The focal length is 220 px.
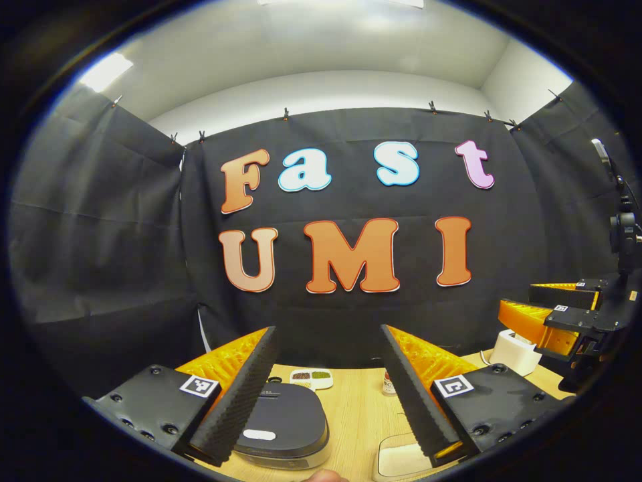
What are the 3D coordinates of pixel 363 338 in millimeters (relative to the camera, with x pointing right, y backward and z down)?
(173, -783, 455)

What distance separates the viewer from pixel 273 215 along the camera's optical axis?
0.949 metres

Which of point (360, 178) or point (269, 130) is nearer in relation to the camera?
point (360, 178)

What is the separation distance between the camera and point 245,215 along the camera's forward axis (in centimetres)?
100.4

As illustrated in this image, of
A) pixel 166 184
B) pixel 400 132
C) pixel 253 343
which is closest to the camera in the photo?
pixel 253 343

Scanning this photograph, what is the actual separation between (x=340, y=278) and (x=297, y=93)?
4.176 ft

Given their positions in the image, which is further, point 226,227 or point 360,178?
point 226,227

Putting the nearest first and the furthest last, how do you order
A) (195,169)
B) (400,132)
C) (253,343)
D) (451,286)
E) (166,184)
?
1. (253,343)
2. (451,286)
3. (400,132)
4. (166,184)
5. (195,169)

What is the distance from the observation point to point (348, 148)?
87.8 cm

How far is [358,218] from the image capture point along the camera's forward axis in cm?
82.8

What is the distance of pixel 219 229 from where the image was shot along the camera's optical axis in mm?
1053

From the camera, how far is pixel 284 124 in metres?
1.009

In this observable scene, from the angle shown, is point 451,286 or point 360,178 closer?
point 451,286

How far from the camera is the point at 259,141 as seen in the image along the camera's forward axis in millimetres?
1040

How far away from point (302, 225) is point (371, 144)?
517 millimetres

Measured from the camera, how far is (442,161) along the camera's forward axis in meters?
0.759

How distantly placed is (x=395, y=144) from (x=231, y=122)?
105.3cm

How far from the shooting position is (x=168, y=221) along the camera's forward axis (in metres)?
0.959

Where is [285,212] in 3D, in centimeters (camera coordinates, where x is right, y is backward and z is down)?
(-15.9, -93.1, -14.3)

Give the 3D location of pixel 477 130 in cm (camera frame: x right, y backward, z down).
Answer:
(78.3, -71.1, -63.4)

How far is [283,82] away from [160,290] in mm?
1630

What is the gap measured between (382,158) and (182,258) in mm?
1183

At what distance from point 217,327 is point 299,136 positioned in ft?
4.193
